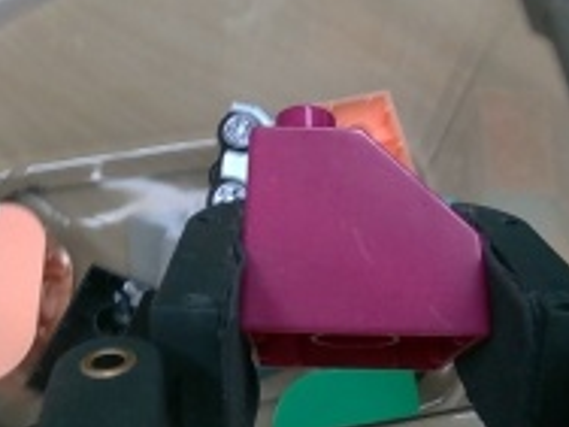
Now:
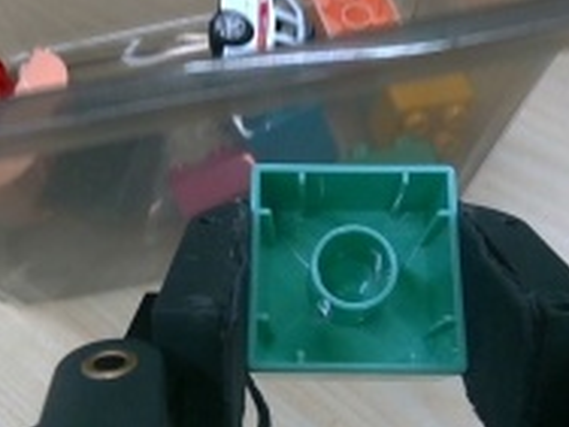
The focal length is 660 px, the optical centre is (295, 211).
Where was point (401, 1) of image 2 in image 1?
[421, 141]
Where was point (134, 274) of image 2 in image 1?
out of view
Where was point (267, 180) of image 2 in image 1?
moved
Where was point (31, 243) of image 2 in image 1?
out of view
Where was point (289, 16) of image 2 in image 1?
hidden
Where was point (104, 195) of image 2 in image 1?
out of view
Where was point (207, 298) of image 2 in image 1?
on the gripper
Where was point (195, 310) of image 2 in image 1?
on the gripper
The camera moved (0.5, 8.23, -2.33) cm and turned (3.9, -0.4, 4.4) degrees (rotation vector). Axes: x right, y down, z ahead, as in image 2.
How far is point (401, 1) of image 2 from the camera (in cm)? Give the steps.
Match in image 1: (421, 141)
Lens distortion: small
With the camera's turn undone = (421, 141) rotated by (-3.9, 0.4, -4.4) degrees = (421, 176)
Disparity in y = 176 − 1 = 175 px
Pixels from centre = 176 − 211 = -35 px
Depth = (focal length × move down − pixels from centre × move ahead) / disparity = (660 × 8.23 − (-35) × (-2.33)) / 175 = (5431.8 − 81.55) / 175 = 5350.25 / 175 = 30.6 cm
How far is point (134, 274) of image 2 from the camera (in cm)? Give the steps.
Match in image 1: out of view, so can't triangulate
Depth ≈ 24.0 cm
